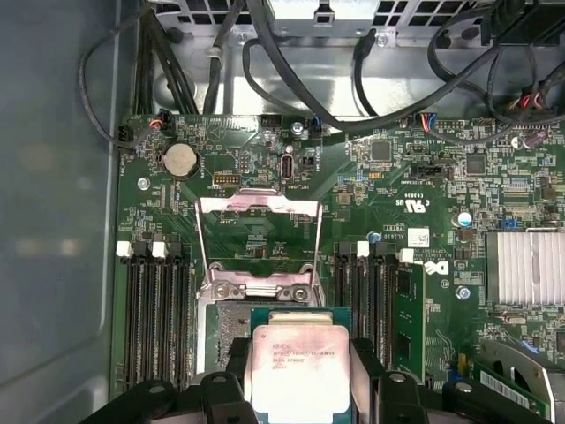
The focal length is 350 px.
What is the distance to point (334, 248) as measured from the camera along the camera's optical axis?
211 millimetres

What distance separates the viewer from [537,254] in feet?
0.658

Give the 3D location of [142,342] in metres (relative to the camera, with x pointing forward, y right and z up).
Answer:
(0.208, -0.082, -0.075)

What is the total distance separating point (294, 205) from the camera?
212 millimetres

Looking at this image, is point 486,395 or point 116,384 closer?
point 486,395

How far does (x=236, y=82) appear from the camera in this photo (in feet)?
0.770

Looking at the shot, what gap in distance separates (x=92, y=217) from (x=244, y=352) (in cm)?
11.9

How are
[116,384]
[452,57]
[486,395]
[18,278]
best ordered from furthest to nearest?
[452,57], [116,384], [18,278], [486,395]

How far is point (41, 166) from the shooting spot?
0.497 feet

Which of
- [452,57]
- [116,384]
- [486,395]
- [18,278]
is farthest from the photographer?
[452,57]

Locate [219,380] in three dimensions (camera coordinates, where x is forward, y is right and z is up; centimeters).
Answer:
(10.9, -1.9, -5.2)

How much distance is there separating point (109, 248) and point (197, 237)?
5.3 centimetres

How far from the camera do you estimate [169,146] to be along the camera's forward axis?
0.212 meters

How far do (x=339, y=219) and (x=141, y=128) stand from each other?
0.444 ft

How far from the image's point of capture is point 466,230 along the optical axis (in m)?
0.208

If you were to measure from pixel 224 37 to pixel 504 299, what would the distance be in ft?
0.774

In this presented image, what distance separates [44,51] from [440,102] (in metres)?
0.222

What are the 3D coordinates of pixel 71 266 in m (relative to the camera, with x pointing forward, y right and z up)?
(0.175, -0.105, -0.025)

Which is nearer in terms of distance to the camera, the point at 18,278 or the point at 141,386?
the point at 141,386

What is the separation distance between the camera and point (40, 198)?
15.1 cm

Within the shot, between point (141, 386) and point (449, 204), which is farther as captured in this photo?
point (449, 204)

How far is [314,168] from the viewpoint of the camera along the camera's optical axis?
8.48 inches

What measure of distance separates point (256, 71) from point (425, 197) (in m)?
0.137
